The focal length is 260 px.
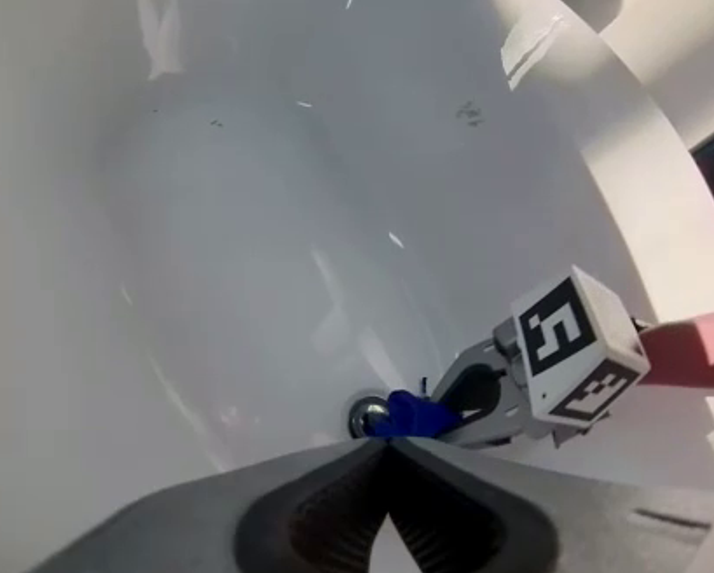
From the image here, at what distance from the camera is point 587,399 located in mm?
119

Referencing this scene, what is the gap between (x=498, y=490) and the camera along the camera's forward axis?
2.03 inches

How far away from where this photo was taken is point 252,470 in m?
0.068

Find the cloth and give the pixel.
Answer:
(416, 416)

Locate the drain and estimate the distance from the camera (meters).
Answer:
(365,416), 0.300 meters

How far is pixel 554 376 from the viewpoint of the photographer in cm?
12.9

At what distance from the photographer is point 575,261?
0.287m

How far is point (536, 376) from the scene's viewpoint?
14.0 centimetres

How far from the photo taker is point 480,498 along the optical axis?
5.1cm

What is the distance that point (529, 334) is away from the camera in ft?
0.521

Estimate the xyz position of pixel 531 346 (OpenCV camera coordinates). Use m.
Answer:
(0.119, 0.040, 0.154)
